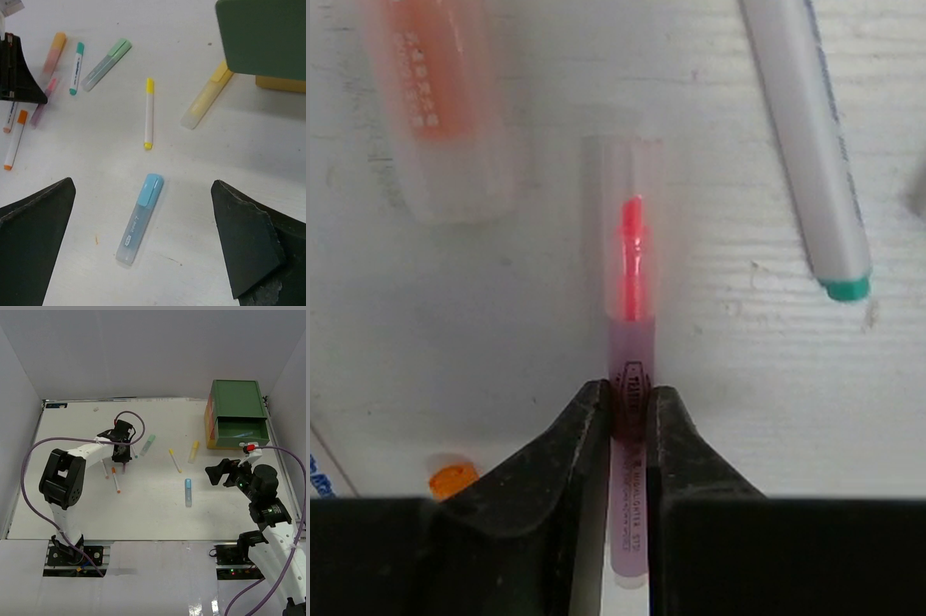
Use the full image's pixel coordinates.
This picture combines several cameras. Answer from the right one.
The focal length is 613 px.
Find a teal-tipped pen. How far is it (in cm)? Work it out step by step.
Position in the image: (809, 139)
Opposite edges: (774, 131), (836, 116)
Apparent size = sqrt((836 - 774)**2 + (131 - 116)**2) = 64 px
True size ~ 1.3 cm
Depth = focal length * true size / apparent size = 613 * 1.3 / 64 = 12.5 cm
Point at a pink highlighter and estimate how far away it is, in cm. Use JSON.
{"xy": [623, 287], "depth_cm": 14.3}
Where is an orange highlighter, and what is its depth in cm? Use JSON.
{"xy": [433, 84], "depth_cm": 11.8}
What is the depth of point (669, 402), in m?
0.13
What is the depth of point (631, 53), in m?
0.13
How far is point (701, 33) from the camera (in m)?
0.13
